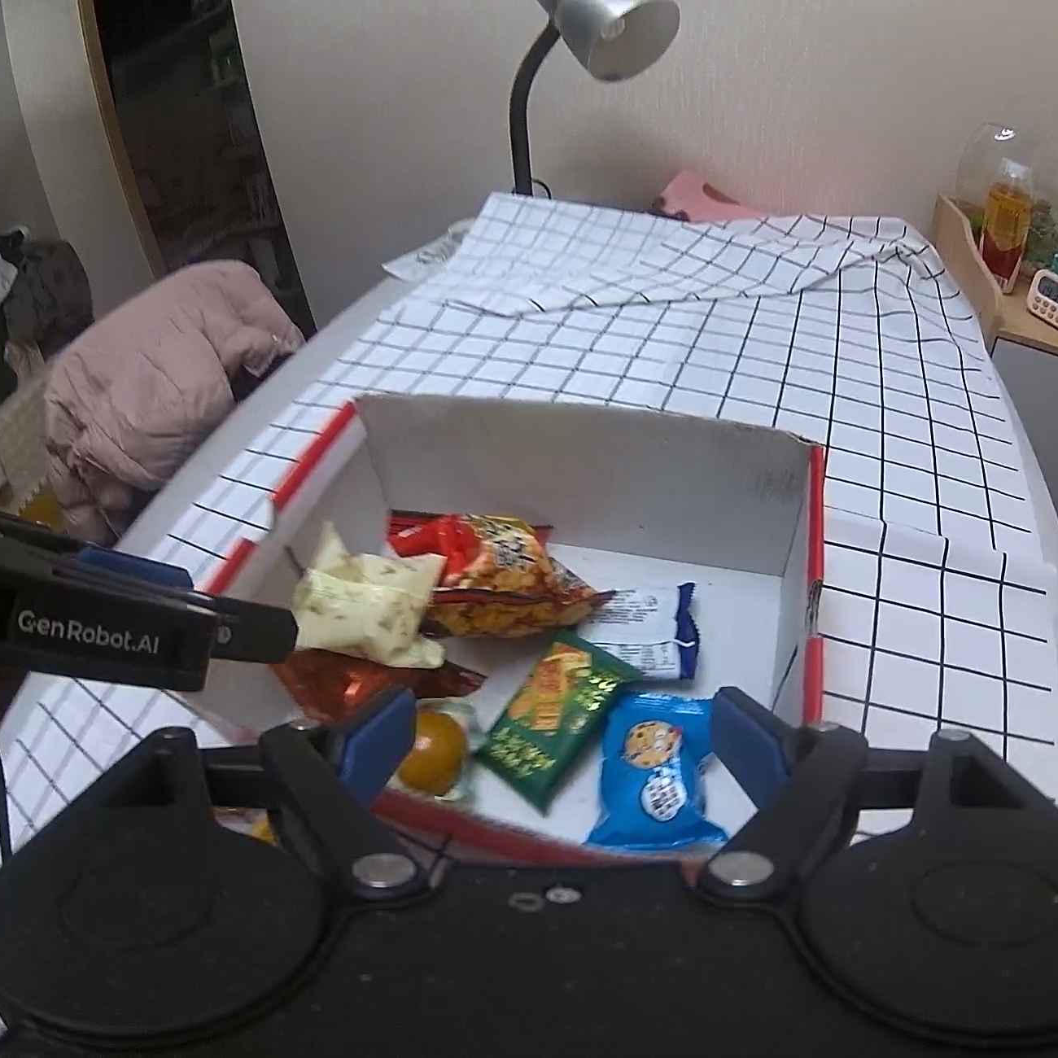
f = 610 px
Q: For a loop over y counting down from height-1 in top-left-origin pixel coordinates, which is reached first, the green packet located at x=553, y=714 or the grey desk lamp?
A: the green packet
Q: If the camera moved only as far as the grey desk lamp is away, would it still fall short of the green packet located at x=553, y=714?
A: no
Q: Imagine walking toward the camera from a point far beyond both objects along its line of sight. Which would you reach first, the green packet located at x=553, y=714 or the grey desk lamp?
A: the grey desk lamp
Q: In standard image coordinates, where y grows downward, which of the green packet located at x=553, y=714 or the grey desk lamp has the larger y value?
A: the green packet
